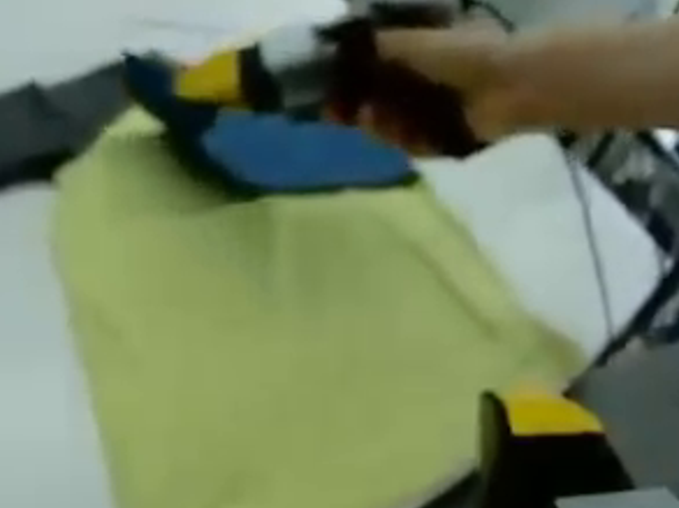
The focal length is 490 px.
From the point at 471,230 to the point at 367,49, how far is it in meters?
0.256

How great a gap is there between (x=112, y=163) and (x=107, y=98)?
0.091m

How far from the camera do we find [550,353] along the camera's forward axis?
1.271ft

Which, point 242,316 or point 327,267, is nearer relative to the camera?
point 242,316

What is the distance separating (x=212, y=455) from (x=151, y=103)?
0.228 metres

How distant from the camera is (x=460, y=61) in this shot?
10.36 inches

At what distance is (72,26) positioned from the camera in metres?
0.447

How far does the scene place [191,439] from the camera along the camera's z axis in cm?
21.5

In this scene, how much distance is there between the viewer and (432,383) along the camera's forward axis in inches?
12.27

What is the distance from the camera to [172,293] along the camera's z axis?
0.269m

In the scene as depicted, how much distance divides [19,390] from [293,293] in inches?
6.87

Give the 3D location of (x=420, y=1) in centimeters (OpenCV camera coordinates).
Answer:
(5.7, -14.7, 26.9)

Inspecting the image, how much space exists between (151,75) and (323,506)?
286 mm

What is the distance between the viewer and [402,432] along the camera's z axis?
0.275m

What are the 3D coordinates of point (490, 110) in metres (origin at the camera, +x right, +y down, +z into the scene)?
(0.092, -0.080, 0.274)

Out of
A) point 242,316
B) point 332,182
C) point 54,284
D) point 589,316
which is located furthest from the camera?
point 589,316

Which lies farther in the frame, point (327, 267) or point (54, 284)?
point (327, 267)

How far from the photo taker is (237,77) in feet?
0.921

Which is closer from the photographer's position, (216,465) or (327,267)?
(216,465)

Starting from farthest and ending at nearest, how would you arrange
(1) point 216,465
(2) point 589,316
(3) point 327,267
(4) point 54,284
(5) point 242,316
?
(2) point 589,316, (3) point 327,267, (5) point 242,316, (4) point 54,284, (1) point 216,465

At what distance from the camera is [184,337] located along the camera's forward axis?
0.831 ft

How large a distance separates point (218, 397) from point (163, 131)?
0.230 meters

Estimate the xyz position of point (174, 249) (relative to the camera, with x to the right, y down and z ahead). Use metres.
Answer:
(-0.101, -0.002, 0.293)
